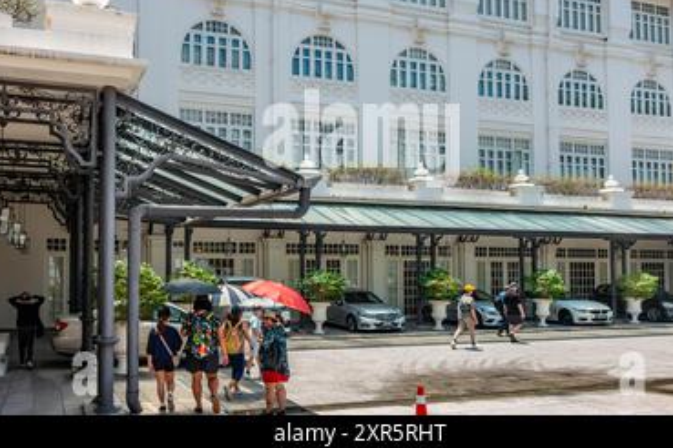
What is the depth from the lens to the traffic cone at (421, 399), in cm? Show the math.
Edges: (420, 384), (421, 415)
Actual span across the view ≈ 32.5 cm
Span in pixels = √((421 − 420)² + (415 − 384)²) = 31 px
Focal length ≈ 890 px
Depth = focal length × actual span / span in pixels = 890 × 32.5 / 31 = 933.1 cm
